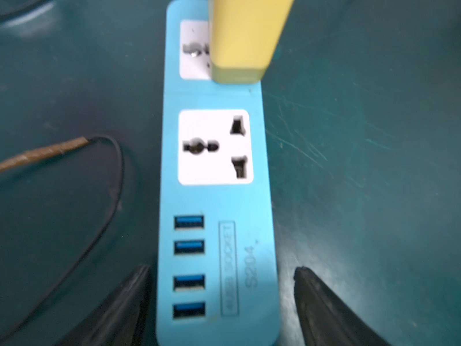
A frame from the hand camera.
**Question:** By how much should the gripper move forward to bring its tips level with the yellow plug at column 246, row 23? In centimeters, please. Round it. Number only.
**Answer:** 2

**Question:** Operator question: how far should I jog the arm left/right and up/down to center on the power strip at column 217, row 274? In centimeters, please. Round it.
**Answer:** 0 to the left, 2 up

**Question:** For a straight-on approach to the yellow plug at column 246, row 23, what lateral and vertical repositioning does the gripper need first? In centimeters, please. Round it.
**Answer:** 1 to the right, 10 up

